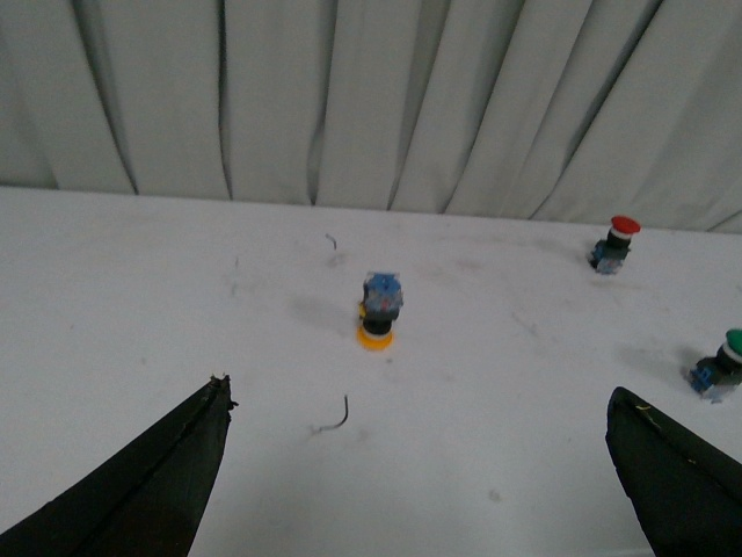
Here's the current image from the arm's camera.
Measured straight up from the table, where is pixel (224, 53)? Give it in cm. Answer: 20.2
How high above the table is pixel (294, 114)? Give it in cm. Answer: 14.2
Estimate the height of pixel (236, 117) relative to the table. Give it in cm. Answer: 13.2
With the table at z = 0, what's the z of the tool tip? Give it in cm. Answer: 26.8
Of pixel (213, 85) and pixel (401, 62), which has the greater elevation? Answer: pixel (401, 62)
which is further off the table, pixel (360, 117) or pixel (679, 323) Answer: pixel (360, 117)
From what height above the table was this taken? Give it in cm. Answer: 34.7
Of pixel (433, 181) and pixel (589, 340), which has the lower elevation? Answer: pixel (589, 340)
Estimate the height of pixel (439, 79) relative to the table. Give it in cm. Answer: 20.4
